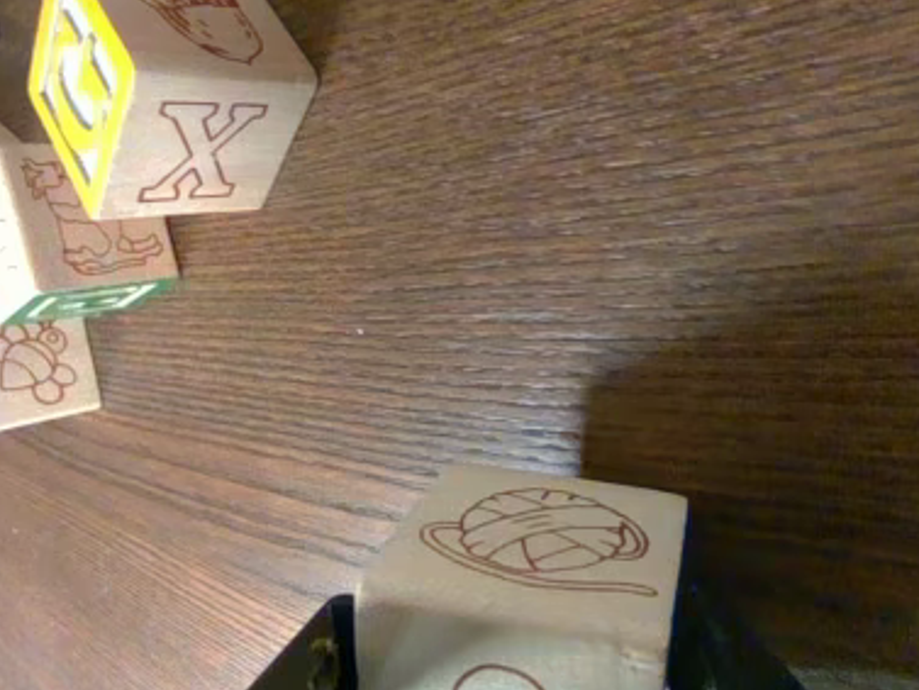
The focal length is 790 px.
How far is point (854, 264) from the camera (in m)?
0.078
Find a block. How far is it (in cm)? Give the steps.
Position in the image: (515, 598)
Endpoints: (357, 630), (669, 630)
Apparent size = 669 − 357 = 312 px
Actual size ≈ 3.3 cm
Depth = focal length × actual size ÷ apparent size = 790 × 3.3 ÷ 312 = 8.4 cm
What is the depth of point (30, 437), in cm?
27.2
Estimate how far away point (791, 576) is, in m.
0.089
